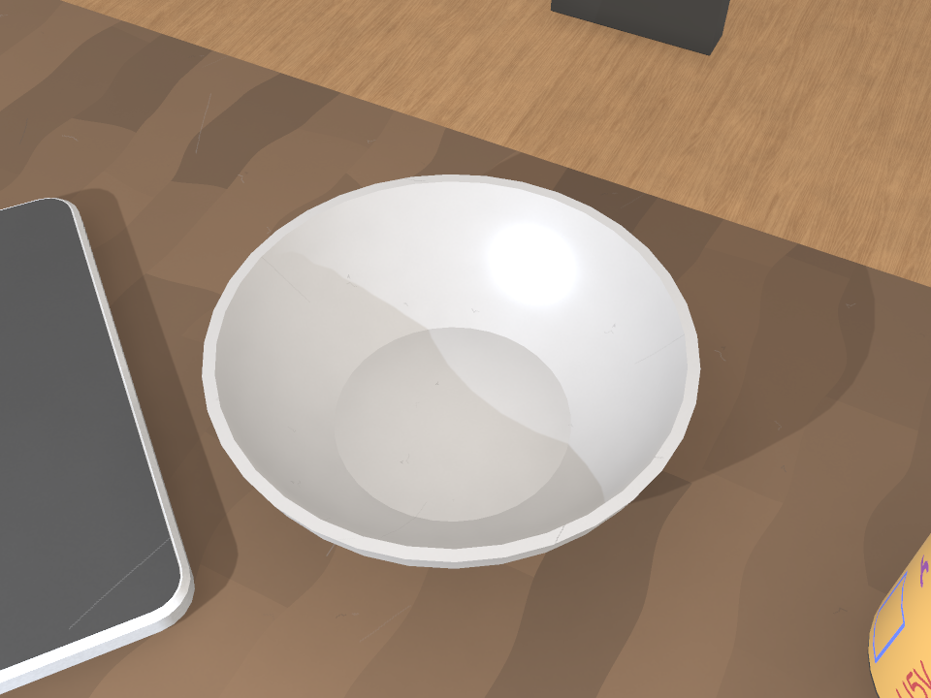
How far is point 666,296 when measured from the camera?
0.854 feet

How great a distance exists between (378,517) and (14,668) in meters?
0.087

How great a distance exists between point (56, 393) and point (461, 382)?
0.353ft

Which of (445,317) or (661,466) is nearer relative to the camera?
(661,466)

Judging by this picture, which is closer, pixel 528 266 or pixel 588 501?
pixel 588 501

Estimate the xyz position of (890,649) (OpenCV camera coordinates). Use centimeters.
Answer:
(9.0, 6.4, 22.0)

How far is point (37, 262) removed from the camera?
1.001 ft

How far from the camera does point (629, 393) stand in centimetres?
26.6

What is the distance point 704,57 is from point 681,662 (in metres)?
1.732

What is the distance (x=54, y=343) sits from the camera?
0.286 metres

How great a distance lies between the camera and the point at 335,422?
27.4 centimetres

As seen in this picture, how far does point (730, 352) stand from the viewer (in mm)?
295

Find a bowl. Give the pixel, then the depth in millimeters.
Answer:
(451, 369), 285 millimeters

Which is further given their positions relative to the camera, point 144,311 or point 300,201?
point 300,201

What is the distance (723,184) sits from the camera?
161.5cm

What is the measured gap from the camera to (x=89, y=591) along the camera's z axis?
239 millimetres

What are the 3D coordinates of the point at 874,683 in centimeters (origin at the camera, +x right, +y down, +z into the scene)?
(9.0, 7.4, 22.9)

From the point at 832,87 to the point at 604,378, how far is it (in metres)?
1.672
